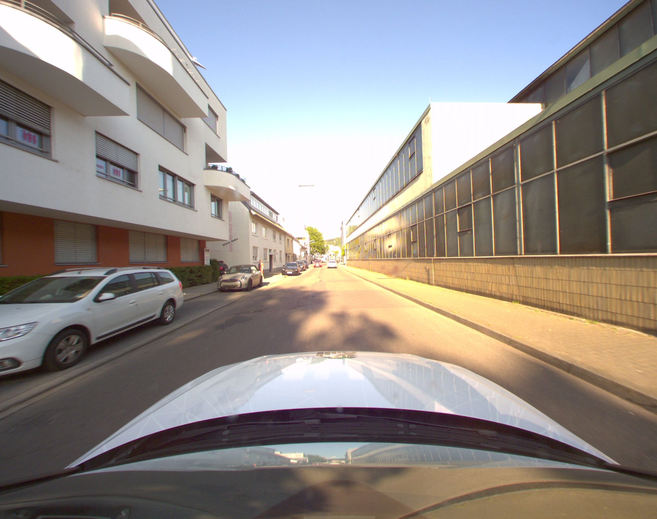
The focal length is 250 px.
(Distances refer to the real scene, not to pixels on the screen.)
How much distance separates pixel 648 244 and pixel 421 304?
16.3 ft

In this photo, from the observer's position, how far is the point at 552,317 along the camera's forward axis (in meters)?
5.36

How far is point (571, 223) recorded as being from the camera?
17.5 ft

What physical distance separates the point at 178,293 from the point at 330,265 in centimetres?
3628

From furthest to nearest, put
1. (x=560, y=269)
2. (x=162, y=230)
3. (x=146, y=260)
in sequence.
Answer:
1. (x=146, y=260)
2. (x=162, y=230)
3. (x=560, y=269)

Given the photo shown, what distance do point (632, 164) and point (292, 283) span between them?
15.7m

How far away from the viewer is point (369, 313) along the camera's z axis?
7.16 m

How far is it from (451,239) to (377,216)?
43.8 feet

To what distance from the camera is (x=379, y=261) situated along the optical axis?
22.3 meters

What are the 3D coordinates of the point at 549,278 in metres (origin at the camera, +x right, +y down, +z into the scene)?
(5.08, 0.47, 5.77)

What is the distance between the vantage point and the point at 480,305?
693 cm

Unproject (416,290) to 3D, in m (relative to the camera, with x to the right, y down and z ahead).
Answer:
(3.67, 1.42, 10.80)

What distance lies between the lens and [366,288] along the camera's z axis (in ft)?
44.4

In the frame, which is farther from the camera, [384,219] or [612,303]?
[384,219]

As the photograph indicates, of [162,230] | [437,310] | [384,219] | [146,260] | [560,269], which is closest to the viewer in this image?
[560,269]

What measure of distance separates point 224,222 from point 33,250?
35.2 ft

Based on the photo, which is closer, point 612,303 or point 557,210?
point 612,303

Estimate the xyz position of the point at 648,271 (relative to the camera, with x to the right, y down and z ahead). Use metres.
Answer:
(5.15, 0.21, 4.02)

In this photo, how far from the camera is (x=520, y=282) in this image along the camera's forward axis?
660 centimetres

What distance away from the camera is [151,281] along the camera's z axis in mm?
6101

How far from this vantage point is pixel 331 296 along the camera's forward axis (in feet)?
33.6

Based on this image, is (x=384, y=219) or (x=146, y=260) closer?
(x=146, y=260)

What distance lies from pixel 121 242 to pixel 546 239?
15.5 m
